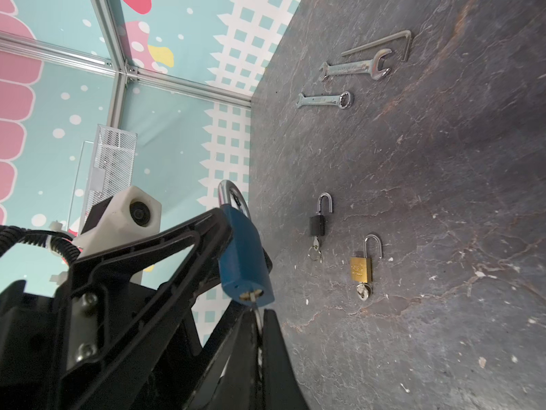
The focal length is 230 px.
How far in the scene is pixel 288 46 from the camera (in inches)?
20.23

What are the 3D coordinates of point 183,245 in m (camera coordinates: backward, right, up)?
(-0.103, -0.041, -0.017)

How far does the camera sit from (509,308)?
0.157 m

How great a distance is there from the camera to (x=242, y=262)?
3.83 inches

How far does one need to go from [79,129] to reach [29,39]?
0.260 m

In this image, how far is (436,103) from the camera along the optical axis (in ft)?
0.673

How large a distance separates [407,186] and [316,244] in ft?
0.509

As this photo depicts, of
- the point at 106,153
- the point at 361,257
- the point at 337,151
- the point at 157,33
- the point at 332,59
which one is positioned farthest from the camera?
the point at 157,33

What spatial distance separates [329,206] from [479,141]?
176 mm

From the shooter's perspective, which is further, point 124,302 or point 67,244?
point 67,244

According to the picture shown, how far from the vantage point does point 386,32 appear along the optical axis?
0.853 ft

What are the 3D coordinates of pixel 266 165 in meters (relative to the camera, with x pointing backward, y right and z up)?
(-0.587, -0.018, 0.095)

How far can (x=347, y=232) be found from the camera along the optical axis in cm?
29.9

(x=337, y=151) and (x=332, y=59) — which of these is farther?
(x=332, y=59)

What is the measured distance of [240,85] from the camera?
0.783 m

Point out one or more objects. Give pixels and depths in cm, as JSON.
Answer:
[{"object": "brass padlock", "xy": [360, 270], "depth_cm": 26.1}, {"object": "black padlock", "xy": [317, 224], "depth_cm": 34.1}, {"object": "hex key", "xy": [408, 44], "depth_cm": 23.1}, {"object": "thin metal key", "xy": [258, 314], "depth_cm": 9.0}]

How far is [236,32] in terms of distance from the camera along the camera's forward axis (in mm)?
591

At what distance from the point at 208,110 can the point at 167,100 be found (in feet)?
0.451
